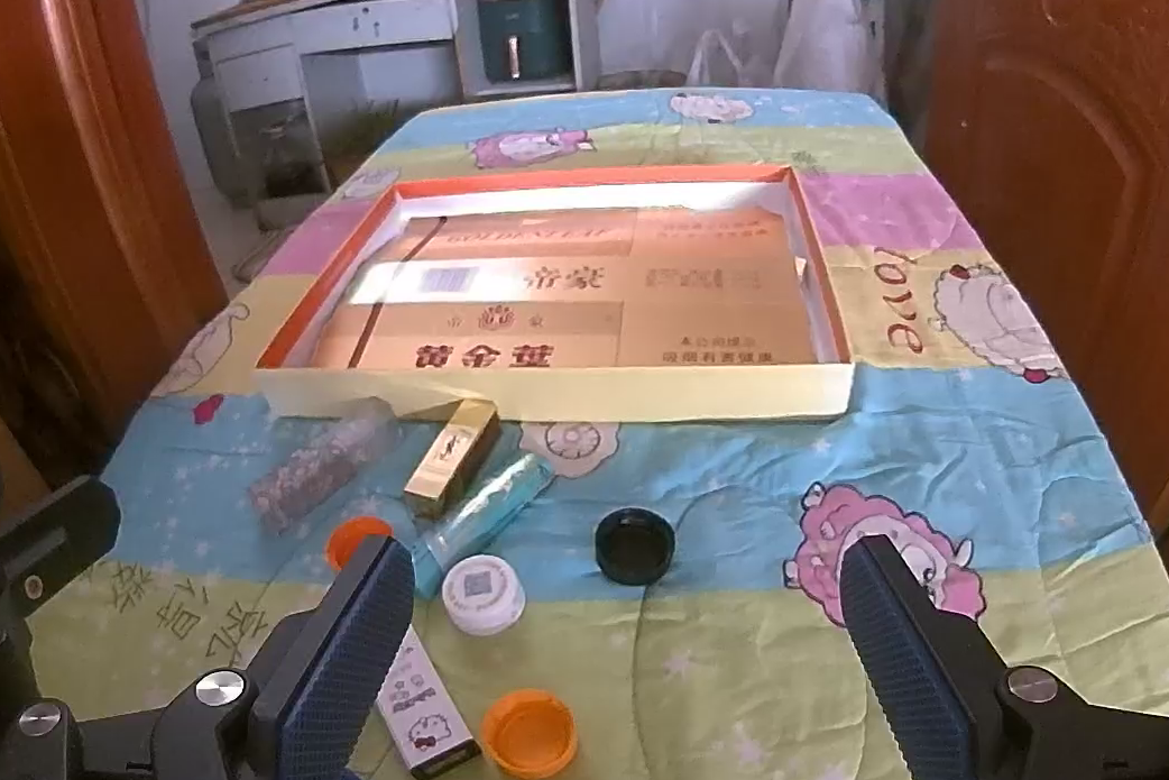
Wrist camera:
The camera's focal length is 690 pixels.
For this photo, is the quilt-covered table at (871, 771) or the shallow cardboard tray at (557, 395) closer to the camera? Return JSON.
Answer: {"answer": "quilt-covered table"}
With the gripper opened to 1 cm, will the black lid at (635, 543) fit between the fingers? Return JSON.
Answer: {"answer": false}
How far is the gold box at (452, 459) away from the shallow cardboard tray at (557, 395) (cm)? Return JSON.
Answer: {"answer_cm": 5.7}
